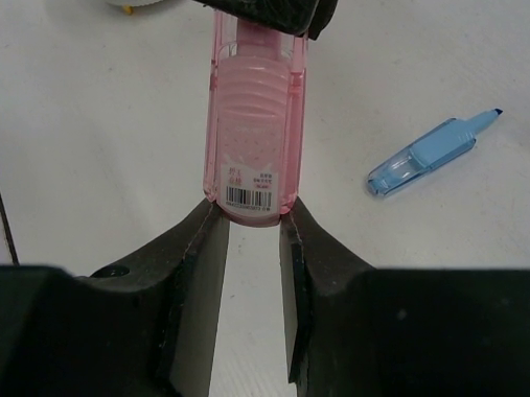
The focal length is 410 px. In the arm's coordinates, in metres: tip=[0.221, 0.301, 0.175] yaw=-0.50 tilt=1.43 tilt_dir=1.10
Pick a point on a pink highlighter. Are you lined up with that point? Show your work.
Pink highlighter: pixel (251, 104)
Going straight down, the gripper lands at: (254, 197)
Error right in the image ≈ 0.008 m
Error up in the image ≈ 0.009 m
Image right, in the arm's axes = (cos(yaw), sin(yaw)) = (cos(-0.50), sin(-0.50)) = (0.878, -0.479)
Image up, in the arm's axes = (-sin(yaw), cos(yaw)) = (0.479, 0.878)
Move = error right · image right + error up · image up = 0.008 · (0.878, -0.479) + 0.009 · (0.479, 0.878) = (0.011, 0.004) m
Goal = tip + move = (0.221, 0.301) + (0.011, 0.004) = (0.232, 0.305) m
Length of the move = √(0.011² + 0.004²) = 0.012 m
Lined up (within 0.02 m)? 0.012 < 0.02, so yes
